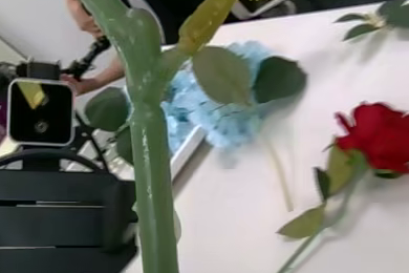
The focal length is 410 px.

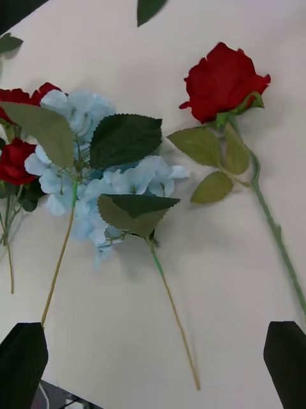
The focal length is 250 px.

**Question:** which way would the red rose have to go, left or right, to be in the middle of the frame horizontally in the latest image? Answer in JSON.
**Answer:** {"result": "left"}

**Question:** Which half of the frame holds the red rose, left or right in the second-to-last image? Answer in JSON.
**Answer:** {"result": "right"}

